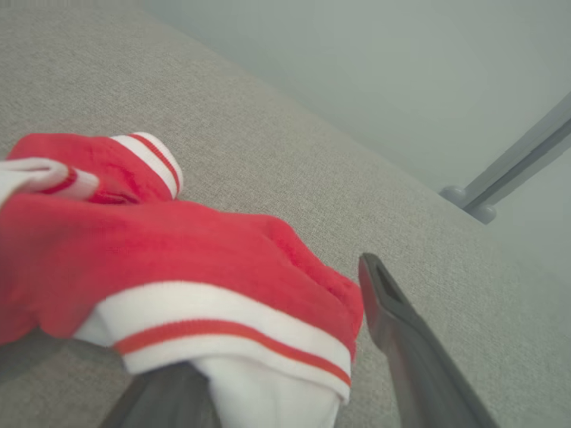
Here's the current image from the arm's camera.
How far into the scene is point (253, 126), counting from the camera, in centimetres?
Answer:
23.7 cm
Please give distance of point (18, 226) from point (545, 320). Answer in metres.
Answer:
0.326 m
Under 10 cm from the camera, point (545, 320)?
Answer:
No
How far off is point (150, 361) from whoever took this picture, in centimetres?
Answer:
6.3 cm
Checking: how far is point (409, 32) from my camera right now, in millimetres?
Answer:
454 mm
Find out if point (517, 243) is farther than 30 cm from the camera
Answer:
Yes
